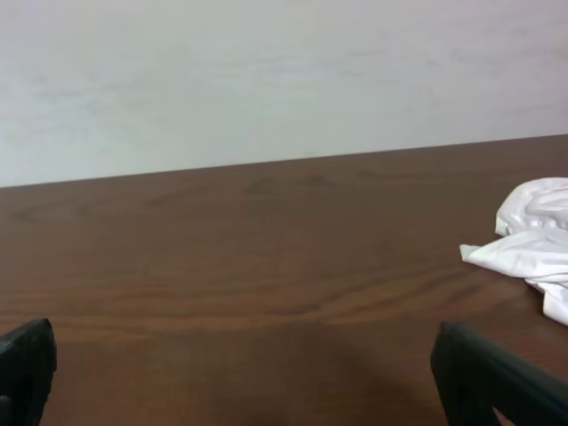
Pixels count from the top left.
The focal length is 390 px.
Prompt: Right or left: which way to slide the gripper toward the white garment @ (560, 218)?
Response: I'd say right.

Prompt: In the approach direction, what's the distance between the fingertips and the white garment?
Response: Roughly 26.4 cm.

